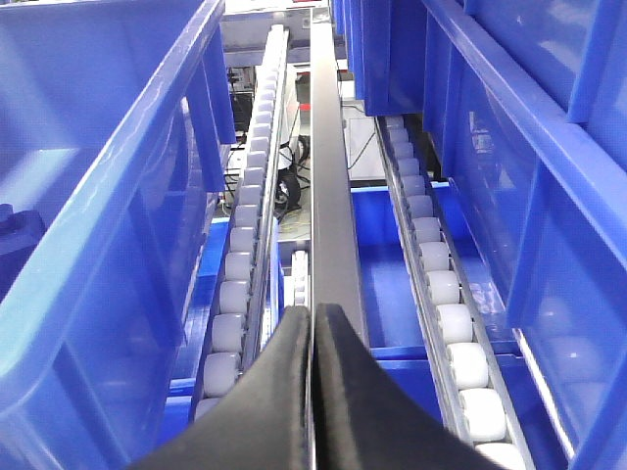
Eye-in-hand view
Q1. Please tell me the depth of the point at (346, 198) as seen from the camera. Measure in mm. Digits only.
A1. 458

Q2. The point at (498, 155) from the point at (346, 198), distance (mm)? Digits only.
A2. 152

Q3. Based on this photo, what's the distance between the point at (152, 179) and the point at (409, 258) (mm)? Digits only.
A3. 240

